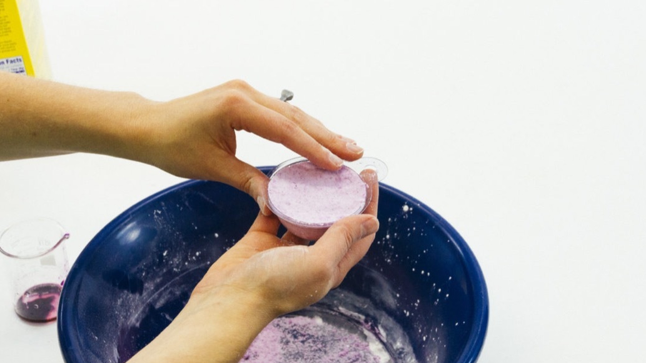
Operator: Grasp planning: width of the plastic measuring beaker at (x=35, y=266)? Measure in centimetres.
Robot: 4.4 centimeters
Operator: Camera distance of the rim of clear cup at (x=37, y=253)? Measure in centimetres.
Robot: 73.5 centimeters
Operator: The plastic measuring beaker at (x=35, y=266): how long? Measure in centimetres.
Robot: 7.4 centimeters
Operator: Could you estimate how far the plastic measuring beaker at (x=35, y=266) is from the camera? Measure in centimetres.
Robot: 76.1 centimeters
